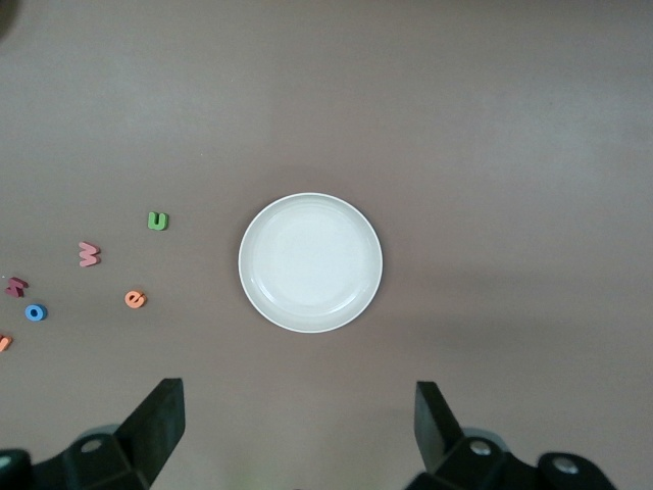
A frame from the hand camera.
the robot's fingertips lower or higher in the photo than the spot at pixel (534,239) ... lower
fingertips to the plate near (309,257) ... 40.2 centimetres
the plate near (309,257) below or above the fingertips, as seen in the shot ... above
